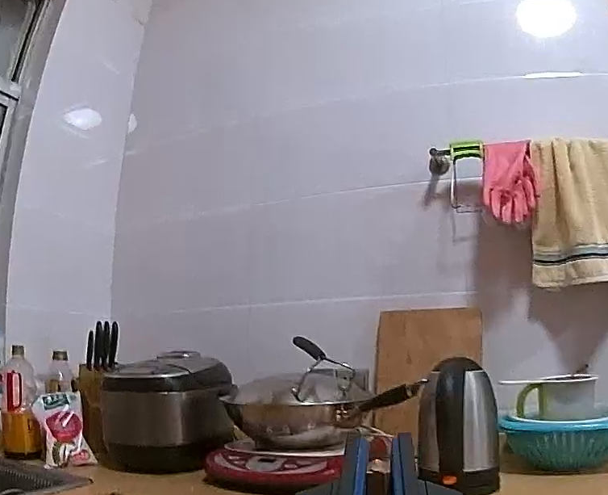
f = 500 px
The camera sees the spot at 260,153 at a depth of 1.50m.
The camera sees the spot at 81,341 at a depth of 1.47m.
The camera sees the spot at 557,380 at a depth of 0.85m.
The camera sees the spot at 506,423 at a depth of 0.83m.
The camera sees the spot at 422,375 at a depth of 1.11m.
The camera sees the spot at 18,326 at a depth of 1.26m.
